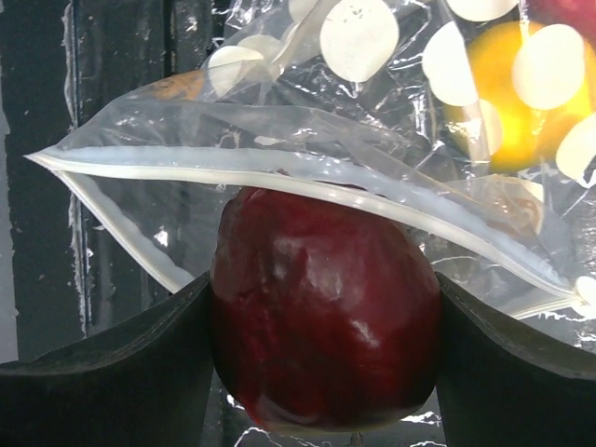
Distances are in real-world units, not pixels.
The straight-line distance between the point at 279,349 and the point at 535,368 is 2.4 in.
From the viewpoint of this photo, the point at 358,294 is 4.1 in away.
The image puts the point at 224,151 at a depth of 5.5 in.
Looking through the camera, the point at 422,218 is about 4.7 in away.
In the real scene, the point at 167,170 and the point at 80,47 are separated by 7.8 in, point to point.
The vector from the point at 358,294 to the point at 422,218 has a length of 1.3 in.
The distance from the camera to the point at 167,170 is 5.6 in.
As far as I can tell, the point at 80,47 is 11.1 in from the camera.
